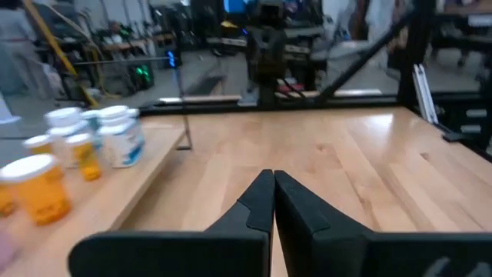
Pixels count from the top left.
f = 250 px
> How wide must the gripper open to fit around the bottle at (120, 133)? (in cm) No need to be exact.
5 cm
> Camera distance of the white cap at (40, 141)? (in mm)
322 mm
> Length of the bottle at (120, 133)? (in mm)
88 mm
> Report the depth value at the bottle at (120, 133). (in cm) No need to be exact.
34 cm
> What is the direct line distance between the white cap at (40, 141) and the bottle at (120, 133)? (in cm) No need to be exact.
10 cm
